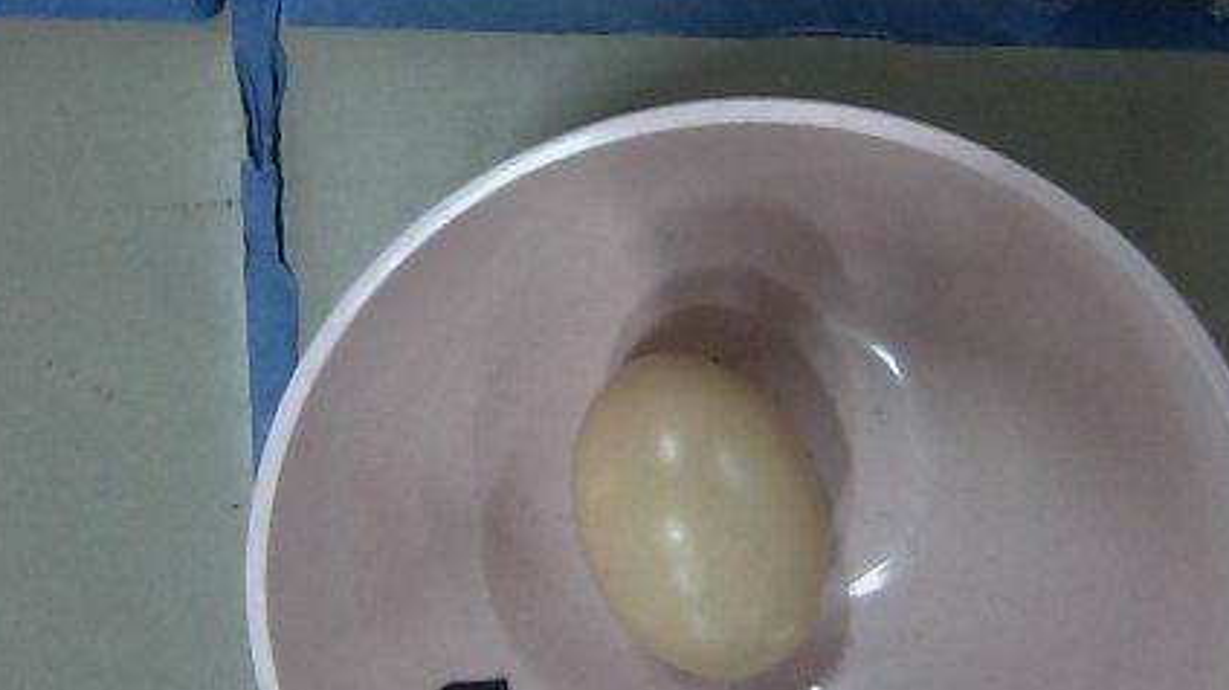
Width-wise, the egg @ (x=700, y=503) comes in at 4.1 centimeters.
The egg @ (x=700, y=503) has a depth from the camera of 22.3 centimeters.
